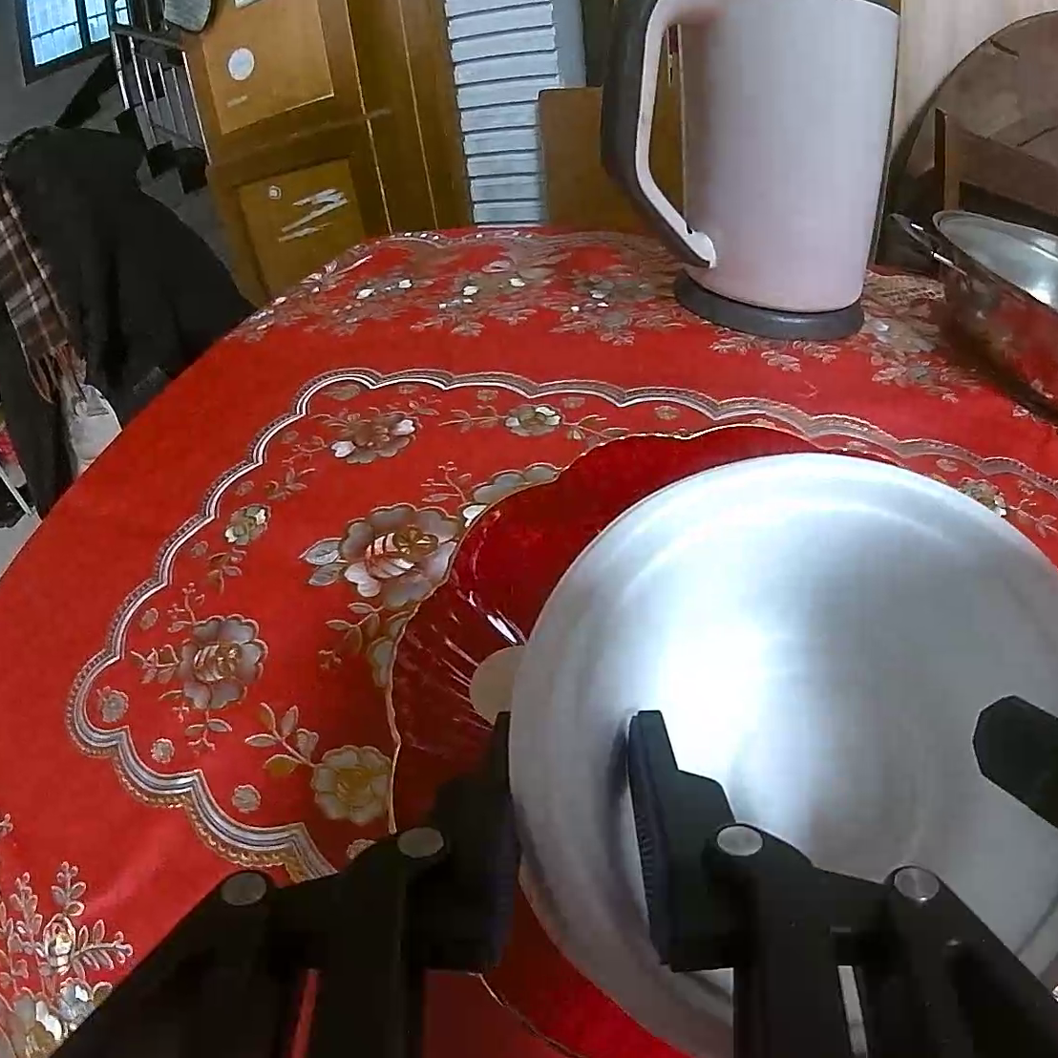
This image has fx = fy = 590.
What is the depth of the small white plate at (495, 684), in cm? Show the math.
Real size: about 1.9 cm
Edge pixels: (484, 719), (500, 649)
Size in the image = sqrt((500 - 484)^2 + (719 - 649)^2) = 72 px
Distance from the camera = focal length * real size / size in the image = 590 * 1.9 / 72 = 15.6 cm
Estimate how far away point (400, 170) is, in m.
0.785
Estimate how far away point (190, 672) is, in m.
0.206
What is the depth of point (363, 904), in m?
0.065
